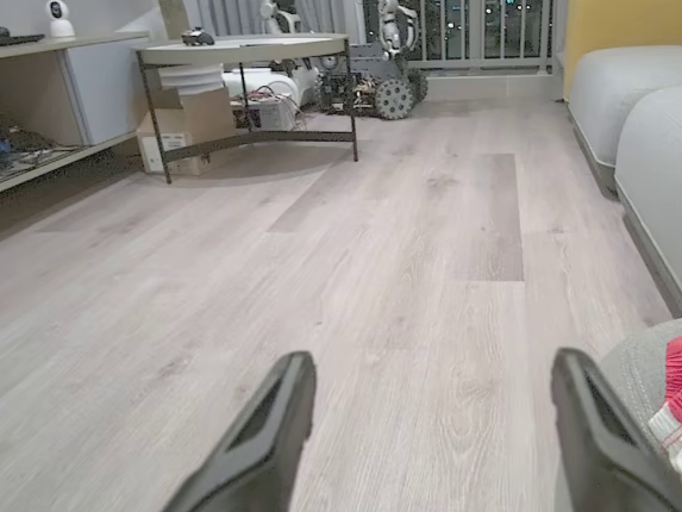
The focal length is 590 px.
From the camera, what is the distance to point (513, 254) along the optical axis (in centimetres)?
147.1

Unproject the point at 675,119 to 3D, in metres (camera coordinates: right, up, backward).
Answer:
(0.721, 0.296, -1.204)

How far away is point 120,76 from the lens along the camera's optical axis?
2.339m

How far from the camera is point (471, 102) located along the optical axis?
353.6 centimetres

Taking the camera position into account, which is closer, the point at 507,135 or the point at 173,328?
the point at 173,328

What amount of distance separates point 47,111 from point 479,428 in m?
1.947

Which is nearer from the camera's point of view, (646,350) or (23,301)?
(646,350)

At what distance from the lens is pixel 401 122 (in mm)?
3136

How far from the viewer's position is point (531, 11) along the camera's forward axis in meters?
3.612

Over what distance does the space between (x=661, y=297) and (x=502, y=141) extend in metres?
1.538

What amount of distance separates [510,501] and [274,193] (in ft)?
5.118

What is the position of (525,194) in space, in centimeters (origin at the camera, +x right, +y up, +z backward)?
(60.9, 20.1, -190.4)

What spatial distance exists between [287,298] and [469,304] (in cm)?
41.4

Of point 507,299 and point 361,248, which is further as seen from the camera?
point 361,248

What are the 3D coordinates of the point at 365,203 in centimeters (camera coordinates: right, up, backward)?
(8.7, 17.0, -195.4)

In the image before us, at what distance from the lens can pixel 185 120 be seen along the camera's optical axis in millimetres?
2360

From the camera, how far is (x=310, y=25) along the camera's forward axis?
367.2cm

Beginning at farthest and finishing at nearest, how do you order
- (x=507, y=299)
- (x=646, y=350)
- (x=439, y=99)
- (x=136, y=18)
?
1. (x=439, y=99)
2. (x=136, y=18)
3. (x=507, y=299)
4. (x=646, y=350)

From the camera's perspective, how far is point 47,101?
219.9 cm

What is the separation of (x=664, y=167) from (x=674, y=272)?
25.1 centimetres

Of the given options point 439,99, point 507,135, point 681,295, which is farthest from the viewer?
point 439,99

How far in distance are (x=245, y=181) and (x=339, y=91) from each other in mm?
1398

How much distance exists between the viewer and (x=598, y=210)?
169.0 cm
